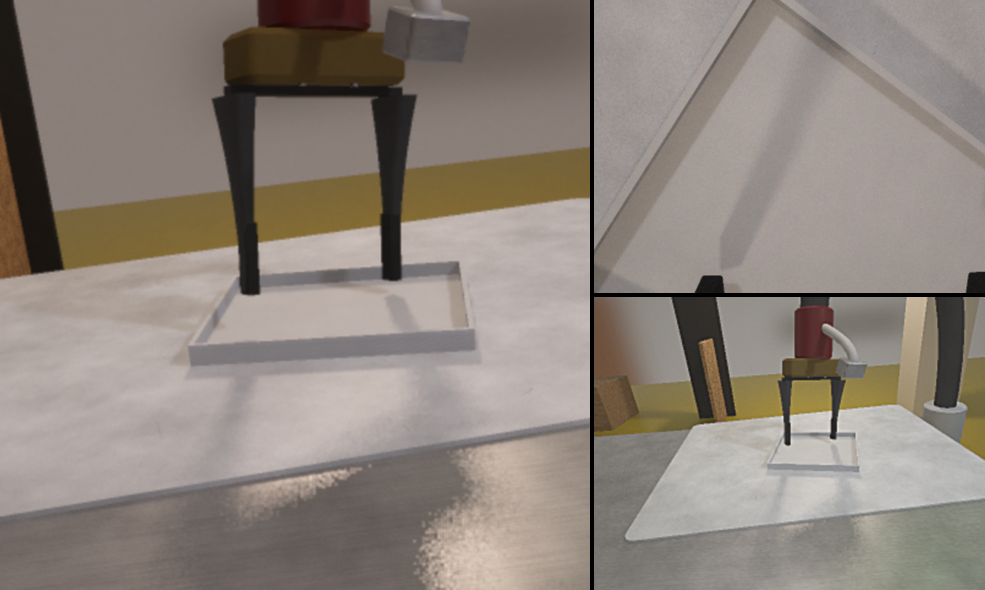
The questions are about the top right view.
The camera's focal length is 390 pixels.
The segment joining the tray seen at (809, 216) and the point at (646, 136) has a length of 6.8 centimeters.
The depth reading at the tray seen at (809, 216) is 15.2 centimeters.
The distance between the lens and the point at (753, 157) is 14.6 centimeters.
